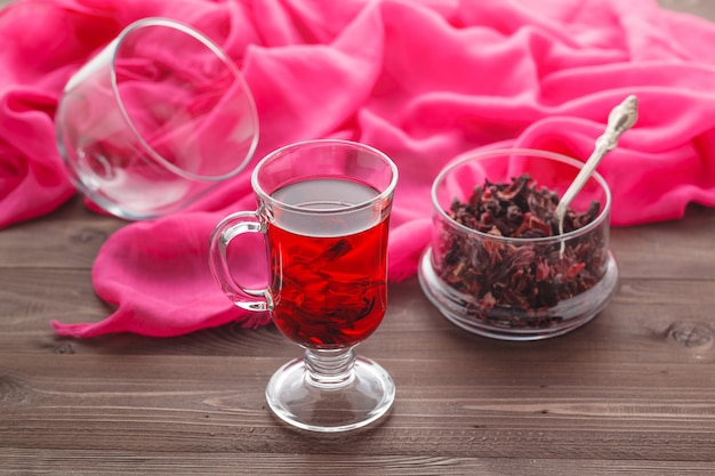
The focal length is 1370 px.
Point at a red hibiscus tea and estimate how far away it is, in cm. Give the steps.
Position in the image: (328, 264)
Edge pixels: (324, 179), (330, 347)
Size in the image = sqrt((330 - 324)^2 + (347 - 179)^2) = 168 px
Actual size ≈ 8.5 cm
Distance from the camera = focal length * actual size / size in the image = 1370 * 8.5 / 168 = 69.3 cm
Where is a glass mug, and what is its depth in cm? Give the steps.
Position in the image: (319, 276)
Edge pixels: (312, 142), (328, 429)
Size in the image = sqrt((328 - 312)^2 + (429 - 142)^2) = 287 px
Actual size ≈ 14.9 cm
Distance from the camera = focal length * actual size / size in the image = 1370 * 14.9 / 287 = 71.1 cm
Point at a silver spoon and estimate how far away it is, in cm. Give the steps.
Position in the image: (601, 148)
Edge pixels: (561, 251), (634, 96)
Size in the image = sqrt((634 - 561)^2 + (251 - 96)^2) = 171 px
Actual size ≈ 9.8 cm
Distance from the camera = focal length * actual size / size in the image = 1370 * 9.8 / 171 = 78.5 cm
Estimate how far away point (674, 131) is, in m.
0.911
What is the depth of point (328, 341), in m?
0.710
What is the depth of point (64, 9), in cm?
99.9
